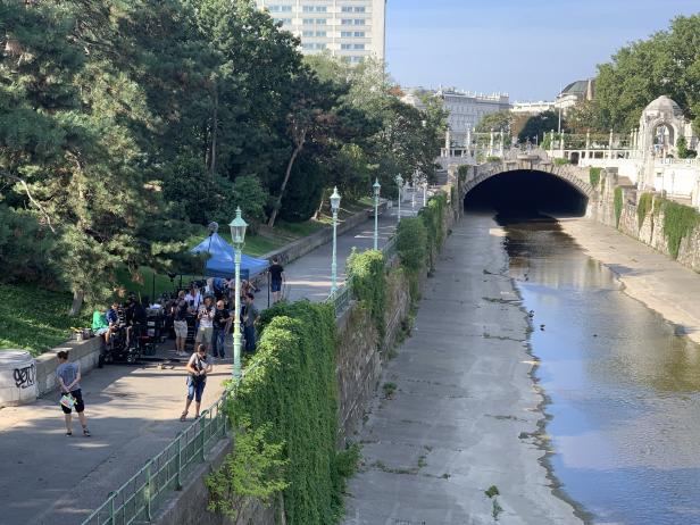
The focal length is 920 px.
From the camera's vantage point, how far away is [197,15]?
4828 centimetres

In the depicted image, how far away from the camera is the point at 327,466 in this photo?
21.5 m

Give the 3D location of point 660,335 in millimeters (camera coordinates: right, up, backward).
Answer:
(14701, -3467, -43406)

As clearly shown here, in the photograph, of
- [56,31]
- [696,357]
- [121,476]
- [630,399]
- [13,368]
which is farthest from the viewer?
[696,357]

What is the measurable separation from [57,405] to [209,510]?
260 inches

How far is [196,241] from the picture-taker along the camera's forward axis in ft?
132

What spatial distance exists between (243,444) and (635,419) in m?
18.6

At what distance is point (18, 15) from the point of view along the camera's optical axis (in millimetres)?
20906

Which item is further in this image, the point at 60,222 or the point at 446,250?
the point at 446,250

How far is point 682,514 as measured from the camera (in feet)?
74.6

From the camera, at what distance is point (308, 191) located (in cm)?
5309

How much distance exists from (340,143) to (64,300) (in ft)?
115

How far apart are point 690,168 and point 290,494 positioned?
229ft

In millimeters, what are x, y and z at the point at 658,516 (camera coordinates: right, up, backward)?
(7601, -6258, -22609)

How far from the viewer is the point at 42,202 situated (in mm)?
24781

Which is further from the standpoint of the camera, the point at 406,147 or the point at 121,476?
the point at 406,147

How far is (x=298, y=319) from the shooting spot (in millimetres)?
20125

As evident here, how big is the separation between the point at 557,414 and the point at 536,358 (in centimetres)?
770

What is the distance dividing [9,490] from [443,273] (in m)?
48.3

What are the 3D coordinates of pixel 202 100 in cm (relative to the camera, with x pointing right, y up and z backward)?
(-666, 733, -4153)

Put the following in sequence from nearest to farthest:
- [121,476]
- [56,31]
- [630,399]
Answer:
[121,476] → [56,31] → [630,399]

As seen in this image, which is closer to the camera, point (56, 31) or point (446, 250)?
point (56, 31)

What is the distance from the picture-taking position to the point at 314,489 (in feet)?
64.3
